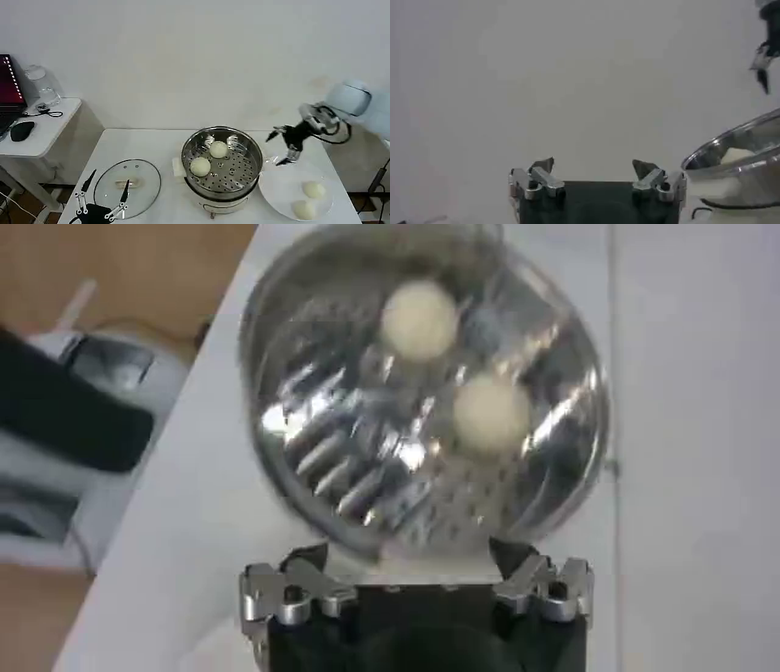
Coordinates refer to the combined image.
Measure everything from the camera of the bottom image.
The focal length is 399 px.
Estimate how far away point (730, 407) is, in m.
0.594
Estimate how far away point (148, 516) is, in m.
0.427
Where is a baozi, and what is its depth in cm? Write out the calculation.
Pixel: (419, 316)
Endpoints: (395, 350), (445, 292)
Apparent size = √((445 - 395)² + (350 - 292)²) = 77 px
Real size ≈ 7.1 cm
Distance from the camera = focal length × real size / apparent size = 399 × 7.1 / 77 = 36.8 cm
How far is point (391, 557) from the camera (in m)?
0.275
